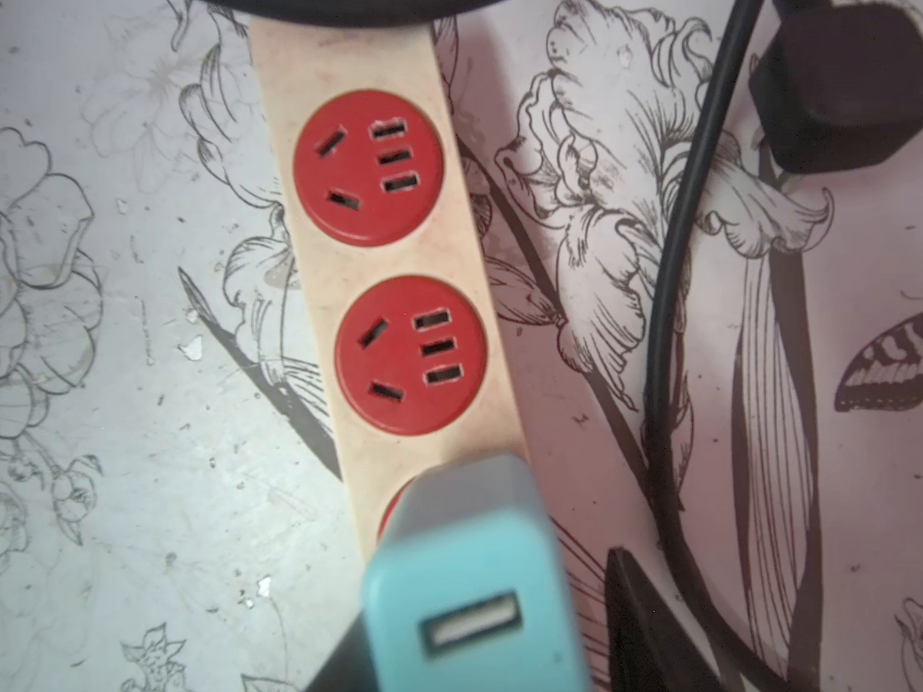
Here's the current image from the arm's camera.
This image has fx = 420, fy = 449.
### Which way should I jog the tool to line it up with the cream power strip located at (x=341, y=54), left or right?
Pretty sure it's left.

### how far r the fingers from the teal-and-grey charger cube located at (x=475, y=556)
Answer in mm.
Approximately 44 mm.

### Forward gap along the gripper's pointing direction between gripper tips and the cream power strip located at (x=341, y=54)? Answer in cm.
Approximately 6.2 cm.

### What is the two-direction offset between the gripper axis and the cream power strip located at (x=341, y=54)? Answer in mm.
The gripper should go 44 mm left and 101 mm up.

